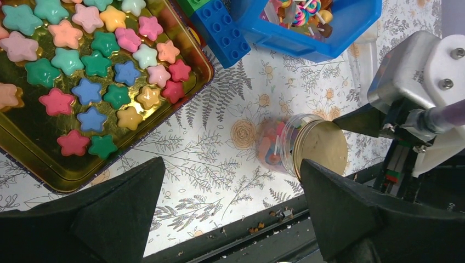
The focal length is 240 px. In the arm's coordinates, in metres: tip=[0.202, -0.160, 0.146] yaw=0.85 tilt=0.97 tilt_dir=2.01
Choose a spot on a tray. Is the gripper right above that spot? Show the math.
Tray: at (31, 130)
Where the gripper would land: (170, 148)
Offset right in the picture: about -0.122 m
Offset up in the picture: about 0.021 m
Picture right, in the arm's axes = (cos(yaw), sin(yaw)) = (cos(0.85), sin(0.85)) = (0.660, 0.751)
Picture up, in the arm's axes = (-sin(yaw), cos(yaw)) = (-0.751, 0.660)
Move = offset right * picture right + offset up * picture up = -0.122 * (0.660, 0.751) + 0.021 * (-0.751, 0.660) = (-0.096, -0.078) m
Target = tip + move = (0.202, -0.160) + (-0.096, -0.078) = (0.106, -0.238) m
Distance to move = sqrt((-0.096)^2 + (-0.078)^2) = 0.124 m
Lined up (within 0.02 m)? 0.124 >= 0.02, so no
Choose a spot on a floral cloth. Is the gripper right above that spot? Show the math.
Floral cloth: at (220, 187)
Where the gripper would land: (170, 148)
Offset right in the picture: about 0.063 m
Offset up in the picture: about -0.052 m
Picture right, in the arm's axes = (cos(yaw), sin(yaw)) = (cos(0.85), sin(0.85)) = (0.660, 0.751)
Picture up, in the arm's axes = (-sin(yaw), cos(yaw)) = (-0.751, 0.660)
Move = offset right * picture right + offset up * picture up = 0.063 * (0.660, 0.751) + (-0.052) * (-0.751, 0.660) = (0.081, 0.013) m
Target = tip + move = (0.202, -0.160) + (0.081, 0.013) = (0.283, -0.147) m
Distance to move = sqrt(0.081^2 + 0.013^2) = 0.082 m
Lined up (within 0.02 m)? 0.082 >= 0.02, so no
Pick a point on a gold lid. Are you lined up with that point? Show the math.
Gold lid: at (320, 146)
Where the gripper would land: (170, 148)
Offset right in the picture: about 0.150 m
Offset up in the picture: about 0.002 m
Picture right, in the arm's axes = (cos(yaw), sin(yaw)) = (cos(0.85), sin(0.85)) = (0.660, 0.751)
Picture up, in the arm's axes = (-sin(yaw), cos(yaw)) = (-0.751, 0.660)
Move = offset right * picture right + offset up * picture up = 0.150 * (0.660, 0.751) + 0.002 * (-0.751, 0.660) = (0.097, 0.114) m
Target = tip + move = (0.202, -0.160) + (0.097, 0.114) = (0.299, -0.046) m
Distance to move = sqrt(0.097^2 + 0.114^2) = 0.150 m
Lined up (within 0.02 m)? 0.150 >= 0.02, so no
